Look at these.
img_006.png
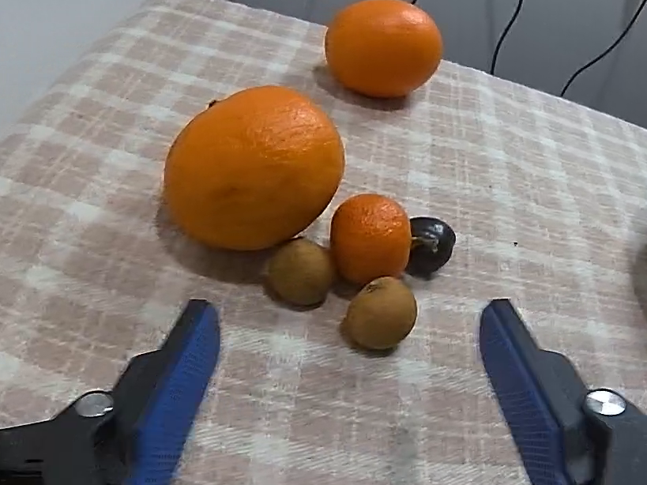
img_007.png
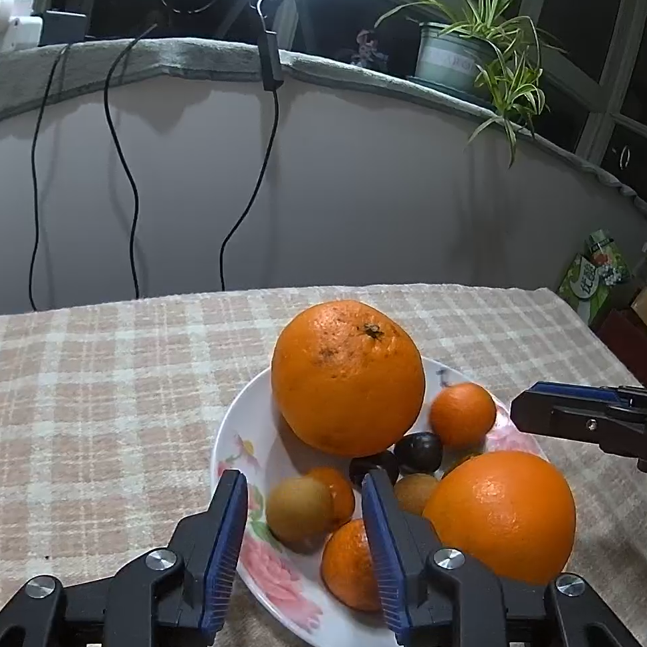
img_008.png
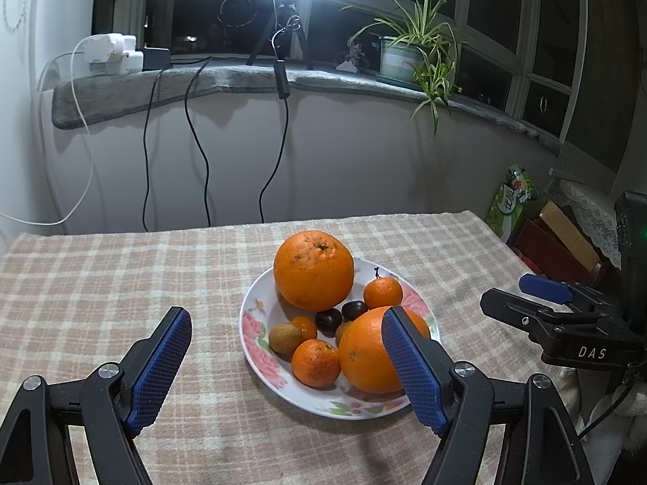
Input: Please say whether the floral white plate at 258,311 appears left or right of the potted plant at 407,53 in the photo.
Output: left
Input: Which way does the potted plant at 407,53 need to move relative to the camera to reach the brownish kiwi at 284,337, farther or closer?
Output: closer
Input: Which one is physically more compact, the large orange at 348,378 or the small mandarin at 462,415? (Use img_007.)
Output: small mandarin
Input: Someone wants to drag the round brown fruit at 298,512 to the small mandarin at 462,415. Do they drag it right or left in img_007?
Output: right
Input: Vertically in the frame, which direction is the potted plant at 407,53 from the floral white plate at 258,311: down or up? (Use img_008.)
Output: up
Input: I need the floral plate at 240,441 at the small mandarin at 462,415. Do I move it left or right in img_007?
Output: right
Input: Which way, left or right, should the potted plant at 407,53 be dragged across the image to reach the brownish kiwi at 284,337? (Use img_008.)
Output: left
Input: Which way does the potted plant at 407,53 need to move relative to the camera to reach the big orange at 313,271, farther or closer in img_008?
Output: closer
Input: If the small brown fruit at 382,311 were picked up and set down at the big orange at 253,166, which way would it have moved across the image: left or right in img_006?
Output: left
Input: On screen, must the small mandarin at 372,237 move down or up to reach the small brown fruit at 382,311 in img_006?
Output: down
